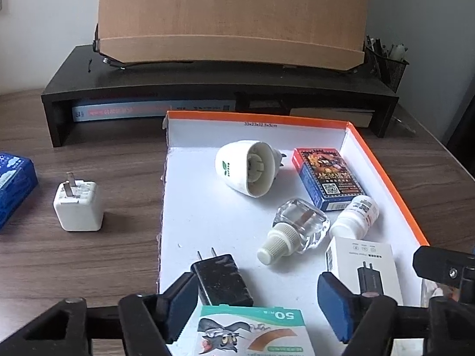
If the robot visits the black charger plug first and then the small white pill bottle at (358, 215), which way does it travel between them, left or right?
Right.
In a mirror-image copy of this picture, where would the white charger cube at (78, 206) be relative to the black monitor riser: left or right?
Right.
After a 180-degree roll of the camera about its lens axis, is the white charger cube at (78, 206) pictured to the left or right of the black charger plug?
Right.
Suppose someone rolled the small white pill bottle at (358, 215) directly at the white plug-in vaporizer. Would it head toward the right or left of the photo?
Left.
